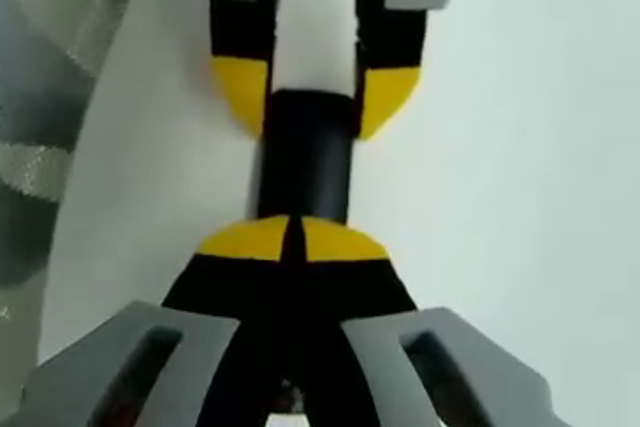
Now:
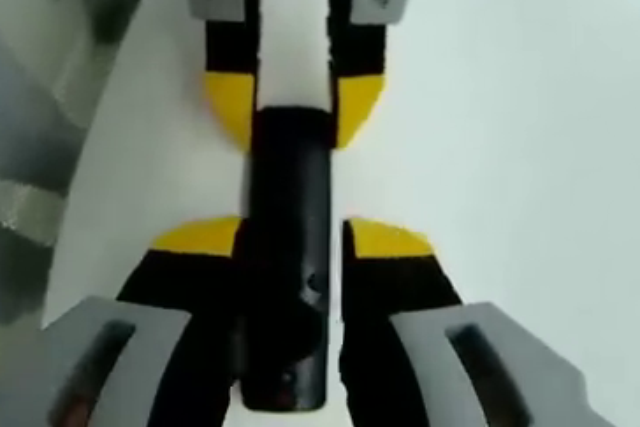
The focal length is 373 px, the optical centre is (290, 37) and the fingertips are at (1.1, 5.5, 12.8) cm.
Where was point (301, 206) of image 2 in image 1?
[315, 197]
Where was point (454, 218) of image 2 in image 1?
[473, 223]
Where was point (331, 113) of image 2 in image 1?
[355, 100]
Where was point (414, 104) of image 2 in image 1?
[447, 97]
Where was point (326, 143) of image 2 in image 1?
[348, 130]
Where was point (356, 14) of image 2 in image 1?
out of view
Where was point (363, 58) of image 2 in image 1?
[397, 50]
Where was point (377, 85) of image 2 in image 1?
[411, 78]
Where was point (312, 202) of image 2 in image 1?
[328, 194]
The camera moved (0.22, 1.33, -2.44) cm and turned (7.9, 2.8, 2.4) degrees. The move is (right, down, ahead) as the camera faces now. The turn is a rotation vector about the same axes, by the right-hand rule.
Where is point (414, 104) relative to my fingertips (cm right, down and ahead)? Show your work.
Match in image 1: (447, 97)
Lens distortion: small
Without the rotation = (447, 97) rotated by (-7.9, -2.8, -2.4) degrees = (434, 143)
Parallax in y = 143 - 104 = 39 px
Pixels from centre = 143 - 37 = 106 px
Depth = (focal length * move down - pixels from centre * move ahead) / parallax = (373 * 1.33 - 106 * (-2.44)) / 39 = (496.09 - (-258.64)) / 39 = 754.73 / 39 = 19.4 cm
Right of the camera: about 6.7 cm
Down from the camera: about 3.7 cm
Offset = (right, down, depth) - fingertips = (6.7, 3.7, 19.4) - (1.1, 5.5, 12.8) = (5.6, -1.8, 6.6) cm
Would closing now pinch that exact spot? no
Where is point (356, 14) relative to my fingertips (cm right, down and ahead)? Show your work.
Match in image 1: out of view, so can't triangulate
Depth by eye: about 14.8 cm
Right of the camera = (x - centre x) * depth / focal length = (356 - 290) * 14.8 / 373 = 2.6 cm
Down from the camera = (y - centre y) * depth / focal length = (14 - 37) * 14.8 / 373 = -0.9 cm
Offset = (right, down, depth) - fingertips = (2.6, -0.9, 14.8) - (1.1, 5.5, 12.8) = (1.5, -6.4, 2.0) cm
Would closing now pinch that exact spot? no
